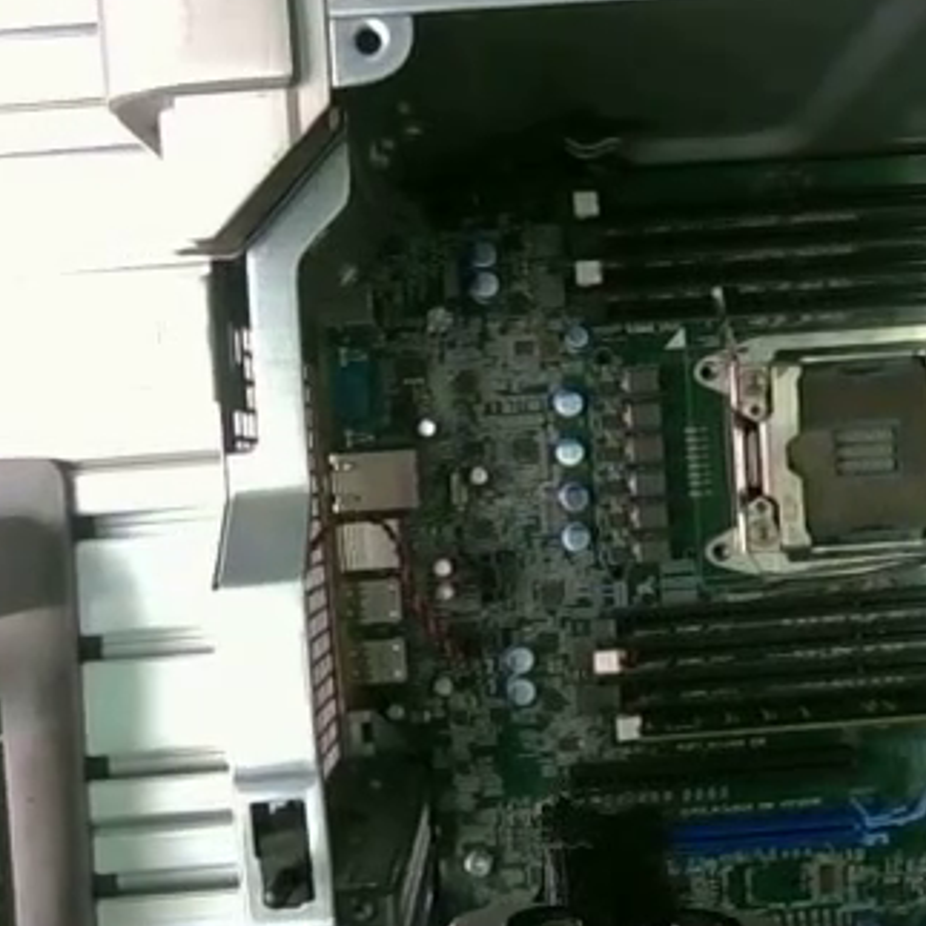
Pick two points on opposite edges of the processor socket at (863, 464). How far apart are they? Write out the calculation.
Real span ~ 7.2 cm
Opposite edges: (855, 332), (870, 563)
Apparent span = sqrt((870 - 855)**2 + (563 - 332)**2) = 231 px
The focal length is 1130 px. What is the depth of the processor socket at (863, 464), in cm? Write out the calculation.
Depth = focal length * real span / apparent span = 1130 * 7.2 / 231 = 35.2 cm
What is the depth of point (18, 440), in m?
0.366
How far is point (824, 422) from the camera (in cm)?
34.9
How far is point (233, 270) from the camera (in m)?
0.216
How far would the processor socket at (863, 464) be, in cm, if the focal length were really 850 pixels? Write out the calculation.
Depth = focal length * real span / apparent span = 850 * 7.2 / 231 = 26.5 cm
